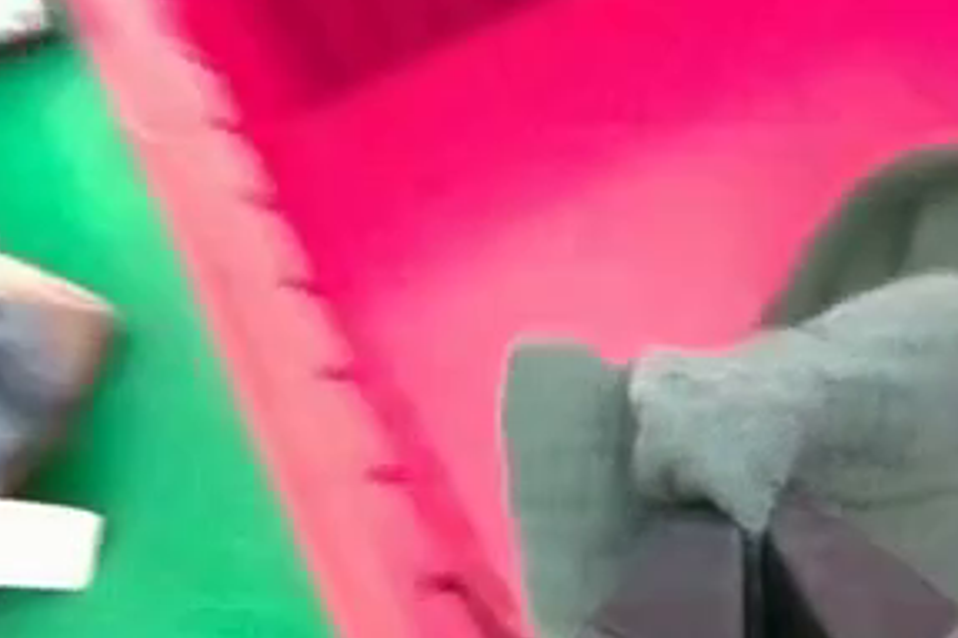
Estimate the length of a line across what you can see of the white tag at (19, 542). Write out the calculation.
True size: about 3.6 cm
Edges: (15, 586), (23, 503)
Size in the image = sqrt((23 - 15)^2 + (586 - 503)^2) = 83 px
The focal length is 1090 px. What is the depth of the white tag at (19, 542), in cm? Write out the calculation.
Distance = focal length * true size / size in the image = 1090 * 3.6 / 83 = 47.3 cm
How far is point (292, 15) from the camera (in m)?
0.511
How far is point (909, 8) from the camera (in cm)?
55.5
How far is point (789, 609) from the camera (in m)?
0.083
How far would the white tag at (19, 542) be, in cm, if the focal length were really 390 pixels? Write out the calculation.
Distance = focal length * true size / size in the image = 390 * 3.6 / 83 = 16.9 cm
